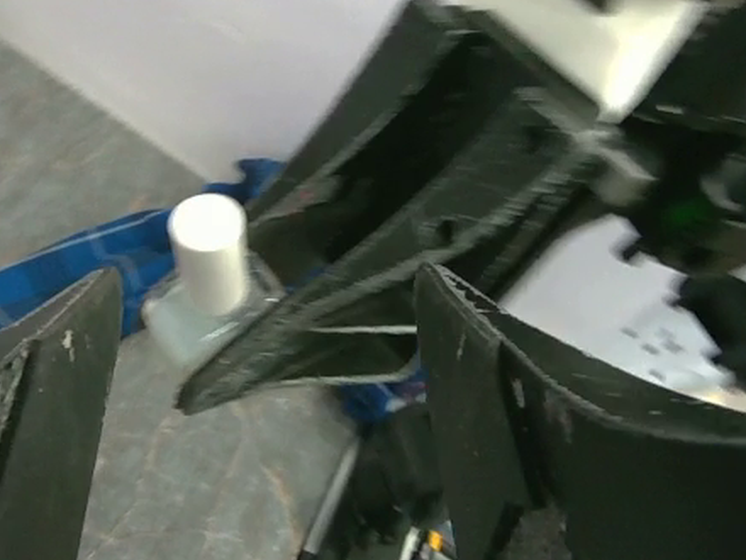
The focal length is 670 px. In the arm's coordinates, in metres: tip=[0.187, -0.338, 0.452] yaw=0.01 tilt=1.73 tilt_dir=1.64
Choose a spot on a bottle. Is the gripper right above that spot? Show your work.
Bottle: pixel (219, 287)
Spot straight below the gripper: (217, 369)
Gap right in the image ≈ -0.009 m
Gap up in the image ≈ 0.004 m
Image right, in the arm's axes = (cos(yaw), sin(yaw)) = (cos(0.01), sin(0.01)) = (1.000, 0.010)
Image up, in the arm's axes = (-sin(yaw), cos(yaw)) = (-0.010, 1.000)
Move = gap right · image right + gap up · image up = -0.009 · (1.000, 0.010) + 0.004 · (-0.010, 1.000) = (-0.009, 0.004) m
Target = tip + move = (0.187, -0.338) + (-0.009, 0.004) = (0.178, -0.334) m
Length of the move = √((-0.009)² + 0.004²) = 0.010 m
Lined up (within 0.02 m)? 0.010 < 0.02, so yes
